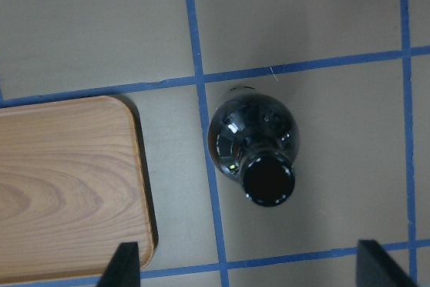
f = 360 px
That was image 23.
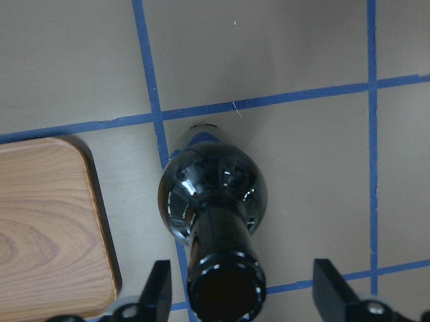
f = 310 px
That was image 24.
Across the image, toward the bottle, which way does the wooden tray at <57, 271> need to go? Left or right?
right
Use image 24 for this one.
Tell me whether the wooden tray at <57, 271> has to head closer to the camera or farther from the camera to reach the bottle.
closer
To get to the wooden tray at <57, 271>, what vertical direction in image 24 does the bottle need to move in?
down
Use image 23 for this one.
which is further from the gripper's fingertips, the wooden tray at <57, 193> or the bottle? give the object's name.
the wooden tray
